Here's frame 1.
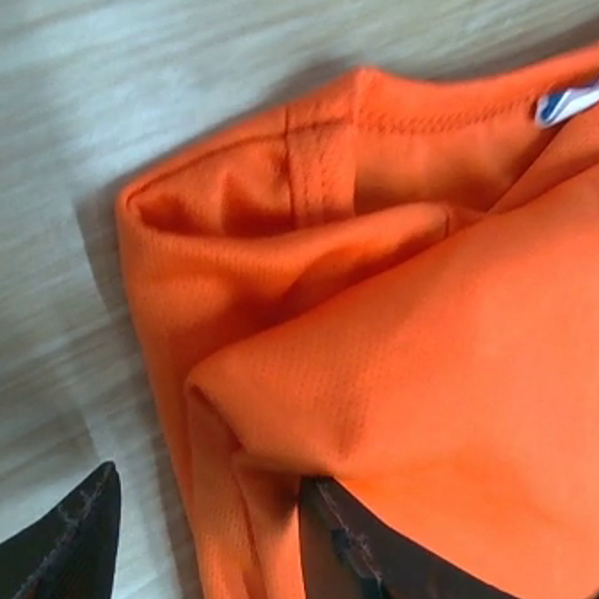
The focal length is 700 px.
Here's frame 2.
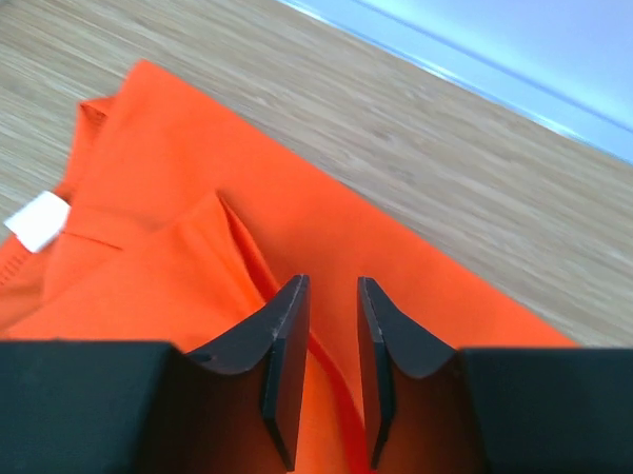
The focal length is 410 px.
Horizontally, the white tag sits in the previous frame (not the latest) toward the right.
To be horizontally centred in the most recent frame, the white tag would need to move right.
